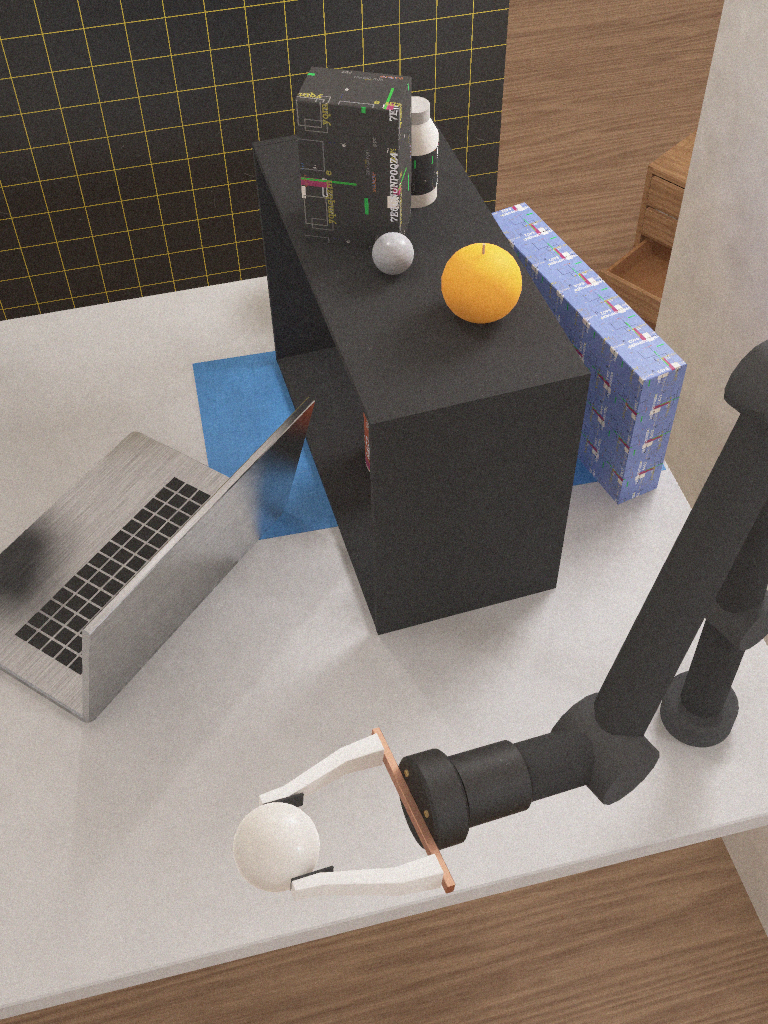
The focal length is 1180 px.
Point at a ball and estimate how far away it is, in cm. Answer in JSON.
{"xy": [275, 846], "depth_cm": 74.7}
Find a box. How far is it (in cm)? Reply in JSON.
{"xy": [354, 155], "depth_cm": 108.7}
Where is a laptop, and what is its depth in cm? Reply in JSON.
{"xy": [116, 545], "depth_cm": 131.9}
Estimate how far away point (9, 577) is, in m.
1.293
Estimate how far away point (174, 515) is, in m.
1.346
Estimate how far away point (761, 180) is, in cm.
150.9
